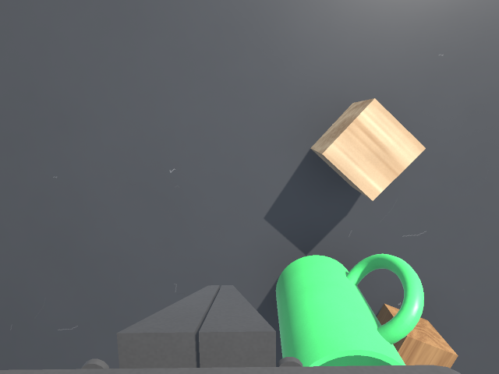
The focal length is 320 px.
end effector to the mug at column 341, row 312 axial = 0.060 m
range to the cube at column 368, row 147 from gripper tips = 0.133 m
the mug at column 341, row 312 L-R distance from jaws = right by 0.063 m
